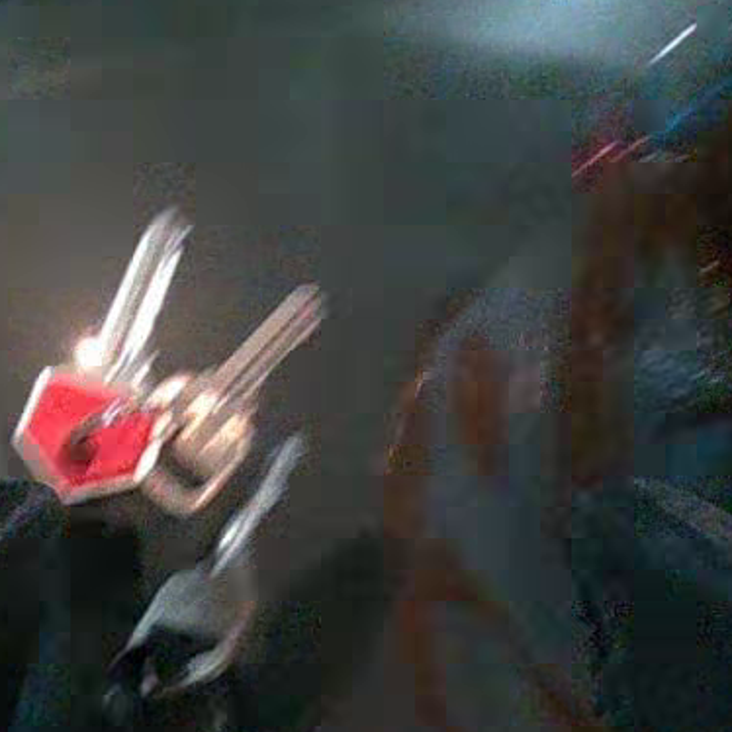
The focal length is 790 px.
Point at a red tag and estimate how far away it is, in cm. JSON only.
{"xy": [65, 400], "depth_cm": 11.8}
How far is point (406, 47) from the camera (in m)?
0.145
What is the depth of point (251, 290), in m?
0.131
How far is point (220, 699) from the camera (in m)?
0.115
